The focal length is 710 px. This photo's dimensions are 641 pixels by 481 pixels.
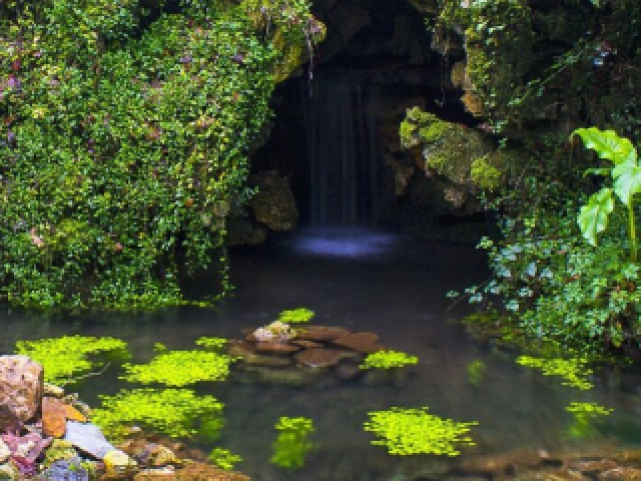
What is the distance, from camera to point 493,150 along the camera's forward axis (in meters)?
9.92

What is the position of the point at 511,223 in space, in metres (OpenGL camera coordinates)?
(2.50, 0.22, -9.37)

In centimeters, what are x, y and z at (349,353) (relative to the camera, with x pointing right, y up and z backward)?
(33, -130, -822)

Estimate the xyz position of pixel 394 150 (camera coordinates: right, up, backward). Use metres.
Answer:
(1.67, 2.03, -16.20)

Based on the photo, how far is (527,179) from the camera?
927cm

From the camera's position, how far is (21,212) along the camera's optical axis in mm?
9750

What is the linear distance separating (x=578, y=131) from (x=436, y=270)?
5.20 metres

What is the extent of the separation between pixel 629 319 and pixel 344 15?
8.70m

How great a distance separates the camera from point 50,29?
396 inches

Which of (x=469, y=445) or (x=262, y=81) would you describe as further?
(x=262, y=81)

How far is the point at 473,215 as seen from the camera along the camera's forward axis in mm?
15492

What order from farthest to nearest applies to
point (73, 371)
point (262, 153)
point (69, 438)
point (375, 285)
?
point (262, 153) > point (375, 285) > point (73, 371) > point (69, 438)

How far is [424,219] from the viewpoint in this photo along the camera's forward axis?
16406 millimetres

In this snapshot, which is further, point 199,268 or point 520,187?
point 199,268

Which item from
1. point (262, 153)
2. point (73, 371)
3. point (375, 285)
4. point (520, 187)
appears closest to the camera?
point (73, 371)

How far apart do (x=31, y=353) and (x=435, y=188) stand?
1004 cm

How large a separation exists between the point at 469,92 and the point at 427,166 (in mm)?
1216

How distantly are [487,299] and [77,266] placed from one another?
18.9ft

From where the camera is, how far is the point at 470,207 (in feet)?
45.3

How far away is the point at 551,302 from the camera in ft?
27.9

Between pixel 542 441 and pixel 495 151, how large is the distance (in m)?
4.75

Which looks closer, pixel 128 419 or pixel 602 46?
pixel 128 419

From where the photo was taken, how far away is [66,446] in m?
5.36
